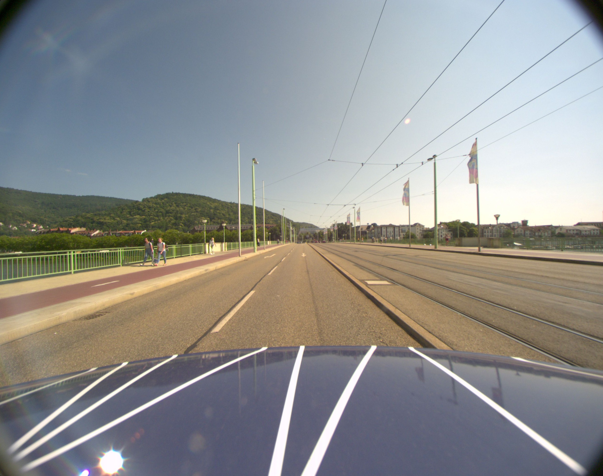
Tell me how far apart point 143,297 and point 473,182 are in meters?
23.4

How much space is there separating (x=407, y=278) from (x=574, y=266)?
1104 cm

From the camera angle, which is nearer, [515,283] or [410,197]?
[515,283]

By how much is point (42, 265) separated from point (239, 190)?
12.4 meters

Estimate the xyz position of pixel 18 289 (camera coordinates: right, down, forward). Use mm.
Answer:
(-9585, 1650, 7141)

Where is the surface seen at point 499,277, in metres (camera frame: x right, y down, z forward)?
(7.27, 1.38, 7.81)

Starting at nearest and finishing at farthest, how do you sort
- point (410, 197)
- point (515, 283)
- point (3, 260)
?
point (515, 283) < point (3, 260) < point (410, 197)

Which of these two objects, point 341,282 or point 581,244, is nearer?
point 341,282

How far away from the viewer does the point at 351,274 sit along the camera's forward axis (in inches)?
358

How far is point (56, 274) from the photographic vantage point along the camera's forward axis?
343 inches

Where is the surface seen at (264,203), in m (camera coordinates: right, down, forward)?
(-5.51, -5.35, 30.36)

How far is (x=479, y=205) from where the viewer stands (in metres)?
18.3

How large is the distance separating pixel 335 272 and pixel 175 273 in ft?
25.4

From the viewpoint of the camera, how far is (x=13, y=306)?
5.25 meters

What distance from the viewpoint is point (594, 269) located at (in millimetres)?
10156

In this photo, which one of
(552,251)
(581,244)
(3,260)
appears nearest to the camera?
(3,260)

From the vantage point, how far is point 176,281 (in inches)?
330

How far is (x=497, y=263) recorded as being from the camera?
12.4 m

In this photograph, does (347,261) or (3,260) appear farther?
(347,261)

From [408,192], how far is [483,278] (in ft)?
83.5

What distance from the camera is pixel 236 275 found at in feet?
34.6

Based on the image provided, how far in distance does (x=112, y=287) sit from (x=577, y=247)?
27795 millimetres

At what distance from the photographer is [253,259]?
1861 cm
